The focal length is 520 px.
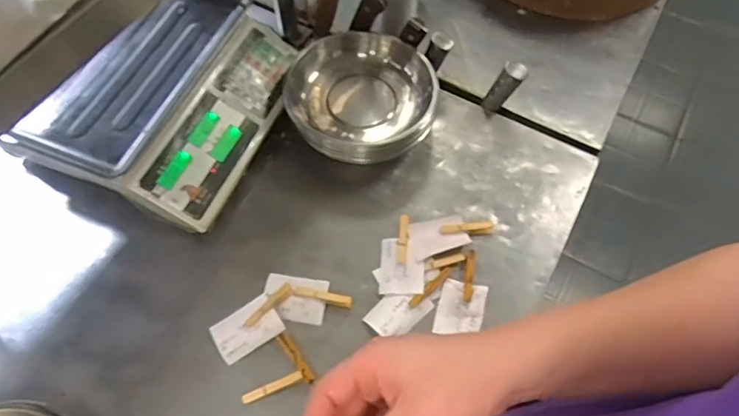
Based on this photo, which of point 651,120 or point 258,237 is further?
point 651,120

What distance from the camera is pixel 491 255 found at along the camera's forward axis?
689 millimetres

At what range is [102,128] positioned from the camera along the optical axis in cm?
64.2

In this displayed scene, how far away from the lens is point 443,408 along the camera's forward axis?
30.0cm

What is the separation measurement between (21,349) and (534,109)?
0.762 meters

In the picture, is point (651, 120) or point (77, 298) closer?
point (77, 298)

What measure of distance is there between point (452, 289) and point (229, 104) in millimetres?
391

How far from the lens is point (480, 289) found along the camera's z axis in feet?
2.191

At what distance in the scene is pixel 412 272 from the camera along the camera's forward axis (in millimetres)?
667

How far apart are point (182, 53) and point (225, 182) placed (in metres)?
0.184

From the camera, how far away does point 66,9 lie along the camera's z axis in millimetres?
459

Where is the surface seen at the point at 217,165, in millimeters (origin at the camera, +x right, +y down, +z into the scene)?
(-202, -56, 696)

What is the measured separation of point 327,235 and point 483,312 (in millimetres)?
223

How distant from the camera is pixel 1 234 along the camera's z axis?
736 millimetres

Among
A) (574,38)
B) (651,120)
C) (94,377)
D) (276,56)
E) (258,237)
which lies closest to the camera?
(94,377)

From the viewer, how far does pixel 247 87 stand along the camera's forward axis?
74.4 cm

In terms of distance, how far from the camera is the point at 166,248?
68.5 centimetres

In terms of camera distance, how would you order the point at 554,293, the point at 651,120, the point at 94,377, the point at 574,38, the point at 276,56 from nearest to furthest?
the point at 94,377, the point at 276,56, the point at 574,38, the point at 554,293, the point at 651,120

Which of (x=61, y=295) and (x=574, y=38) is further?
(x=574, y=38)

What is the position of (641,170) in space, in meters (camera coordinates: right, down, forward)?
(0.852, -0.117, 1.643)

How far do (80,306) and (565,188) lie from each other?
0.654 meters

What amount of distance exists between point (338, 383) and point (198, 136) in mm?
475

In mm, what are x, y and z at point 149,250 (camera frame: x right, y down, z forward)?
(-285, 55, 680)
